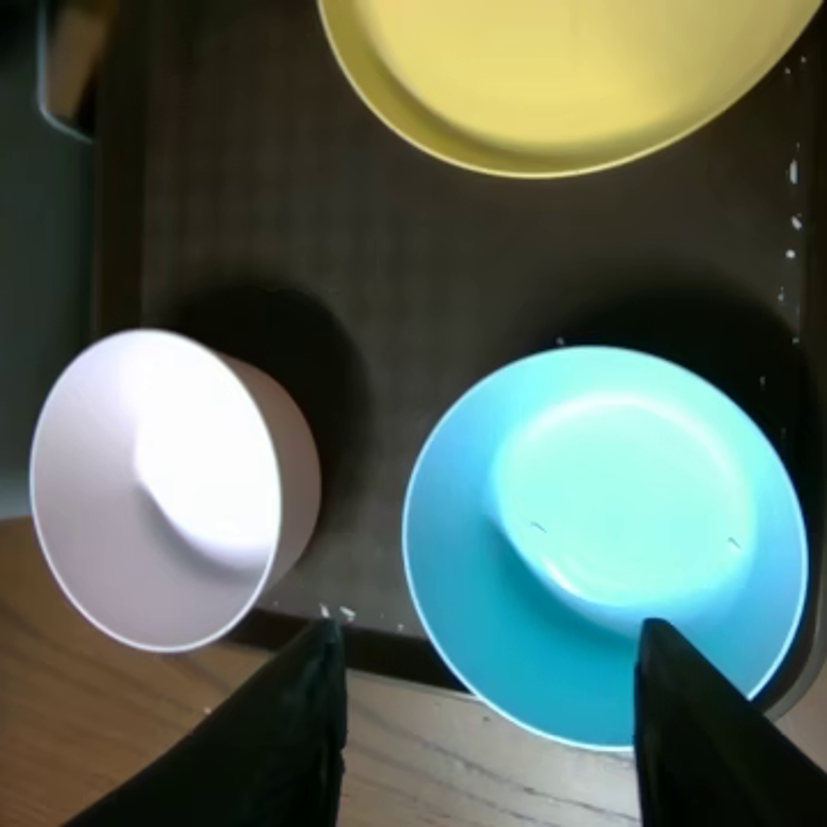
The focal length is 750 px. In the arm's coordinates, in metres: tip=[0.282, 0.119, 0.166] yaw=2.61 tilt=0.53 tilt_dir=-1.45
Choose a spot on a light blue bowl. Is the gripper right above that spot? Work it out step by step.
Light blue bowl: at (603, 501)
Spot straight below the gripper: (651, 506)
Gap right in the picture ≈ -0.017 m
Gap up in the picture ≈ 0.001 m
Picture right, in the arm's axes = (cos(yaw), sin(yaw)) = (cos(2.61), sin(2.61)) = (-0.862, 0.507)
Picture up, in the arm's axes = (-sin(yaw), cos(yaw)) = (-0.507, -0.862)
Move = gap right × picture right + gap up × picture up = -0.017 × (-0.862, 0.507) + 0.001 × (-0.507, -0.862) = (0.014, -0.009) m
Goal = tip + move = (0.282, 0.119) + (0.014, -0.009) = (0.296, 0.110) m
Distance to move = √(0.014² + (-0.009)²) = 0.017 m
Lined up (within 0.02 m)? 0.017 < 0.02, so yes
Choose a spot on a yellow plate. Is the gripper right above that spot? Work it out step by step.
Yellow plate: at (529, 88)
Spot straight below the gripper: (651, 506)
Gap right in the picture ≈ -0.042 m
Gap up in the picture ≈ 0.147 m
Picture right, in the arm's axes = (cos(yaw), sin(yaw)) = (cos(2.61), sin(2.61)) = (-0.862, 0.507)
Picture up, in the arm's axes = (-sin(yaw), cos(yaw)) = (-0.507, -0.862)
Move = gap right × picture right + gap up × picture up = -0.042 × (-0.862, 0.507) + 0.147 × (-0.507, -0.862) = (-0.038, -0.148) m
Goal = tip + move = (0.282, 0.119) + (-0.038, -0.148) = (0.244, -0.029) m
Distance to move = √((-0.038)² + (-0.148)²) = 0.153 m
Lined up (within 0.02 m)? 0.153 ≥ 0.02, so no
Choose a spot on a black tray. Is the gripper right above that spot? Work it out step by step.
Black tray: at (373, 267)
Spot straight below the gripper: (651, 506)
Gap right in the picture ≈ -0.107 m
Gap up in the picture ≈ 0.087 m
Picture right, in the arm's axes = (cos(yaw), sin(yaw)) = (cos(2.61), sin(2.61)) = (-0.862, 0.507)
Picture up, in the arm's axes = (-sin(yaw), cos(yaw)) = (-0.507, -0.862)
Move = gap right × picture right + gap up × picture up = -0.107 × (-0.862, 0.507) + 0.087 × (-0.507, -0.862) = (0.048, -0.129) m
Goal = tip + move = (0.282, 0.119) + (0.048, -0.129) = (0.330, -0.010) m
Distance to move = √(0.048² + (-0.129)²) = 0.138 m
Lined up (within 0.02 m)? 0.138 ≥ 0.02, so no
